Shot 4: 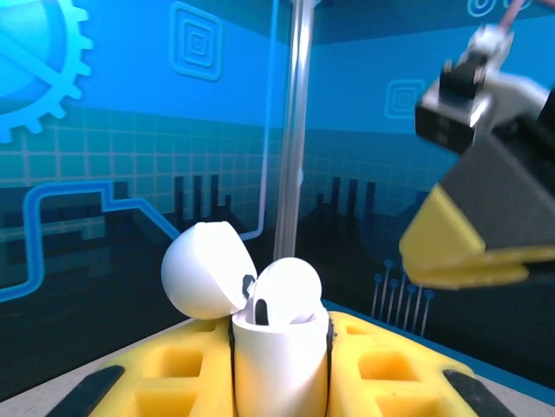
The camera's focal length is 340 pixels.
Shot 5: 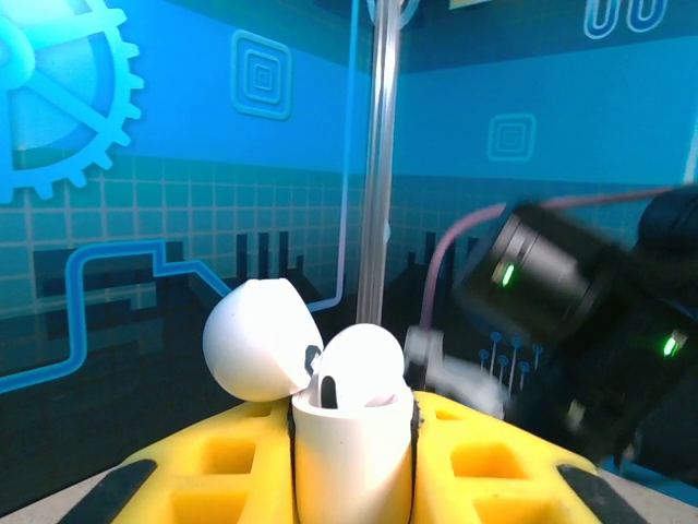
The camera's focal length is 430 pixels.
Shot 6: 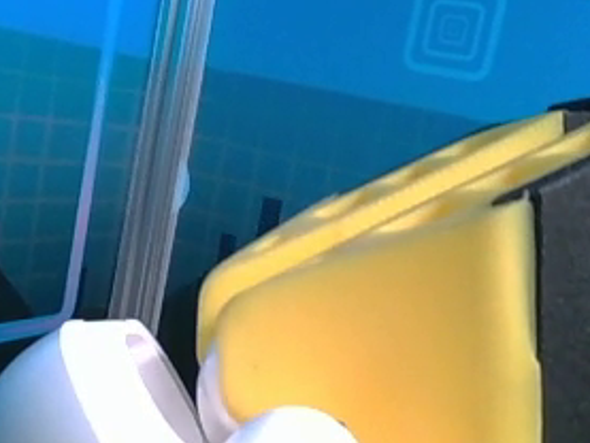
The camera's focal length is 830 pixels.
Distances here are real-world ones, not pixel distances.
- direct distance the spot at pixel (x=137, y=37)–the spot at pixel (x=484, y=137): 68.7 centimeters.
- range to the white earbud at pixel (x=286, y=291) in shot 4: 7.5 centimeters.
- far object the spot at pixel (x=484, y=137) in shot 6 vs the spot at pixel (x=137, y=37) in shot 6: The spot at pixel (x=137, y=37) in shot 6.
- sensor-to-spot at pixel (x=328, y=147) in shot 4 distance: 79.2 centimeters.
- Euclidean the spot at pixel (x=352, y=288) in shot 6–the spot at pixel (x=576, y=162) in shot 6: 2.7 centimeters.
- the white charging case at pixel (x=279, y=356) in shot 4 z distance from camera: 6.5 centimeters.
